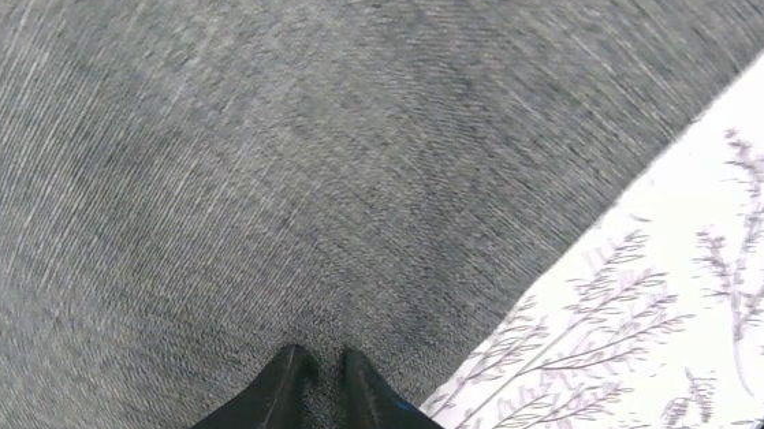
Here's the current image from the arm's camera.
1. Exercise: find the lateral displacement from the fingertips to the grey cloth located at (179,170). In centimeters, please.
Left 3.4 cm
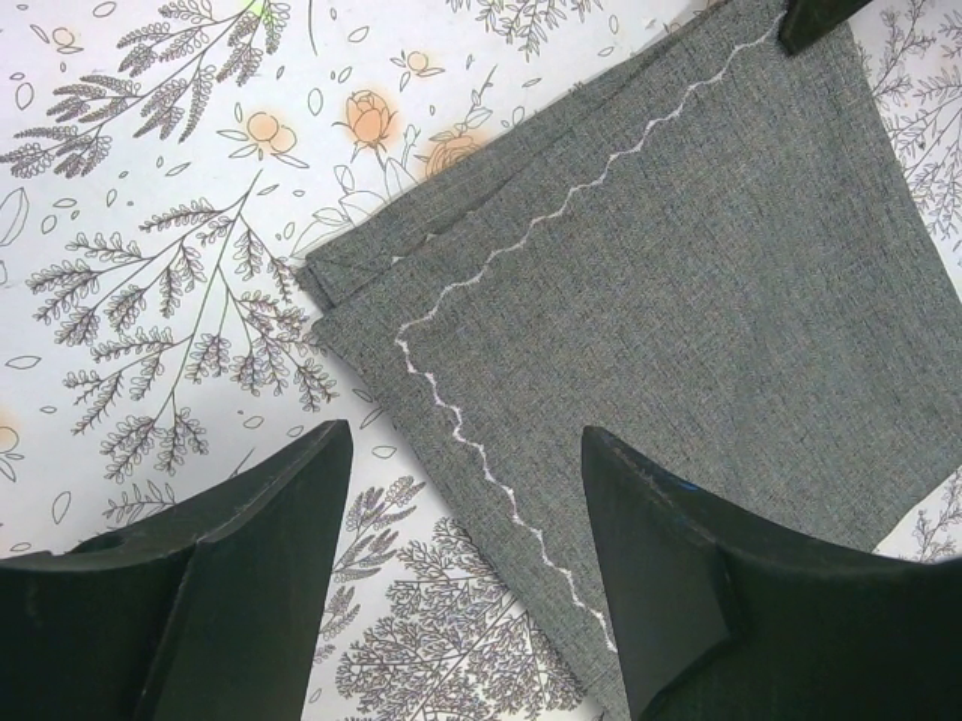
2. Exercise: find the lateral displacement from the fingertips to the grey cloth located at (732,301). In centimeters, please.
Right 11.9 cm
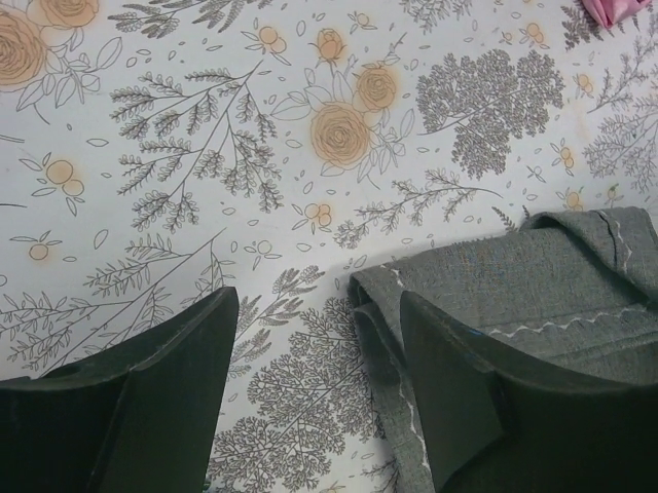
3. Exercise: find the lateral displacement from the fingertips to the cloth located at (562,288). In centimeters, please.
Right 16.9 cm
